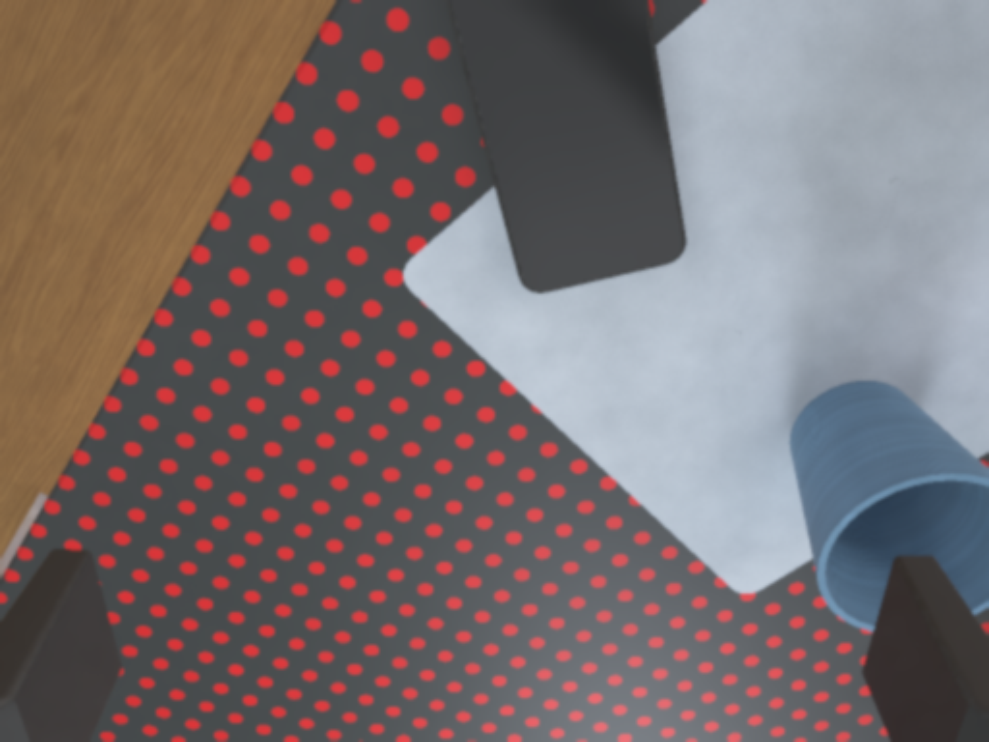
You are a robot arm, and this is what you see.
Query: if the hand moves 10 centimeters straight ahead, does it still fall short of the cup at (868, 462)
True or false?
Result: True.
Query: Which way to the phone at (572, 136) from the tool tip, left or right?
Result: Right.
Query: If we only count the gripper's forward direction, how far is the phone at (572, 136) from the fingertips?
Result: 26.9 centimeters.
Query: Left or right of the claw is the cup at (868, 462)?
Result: Right.
Query: distance left right from fingers to point (686, 49)?
Result: Right 7.0 centimeters.
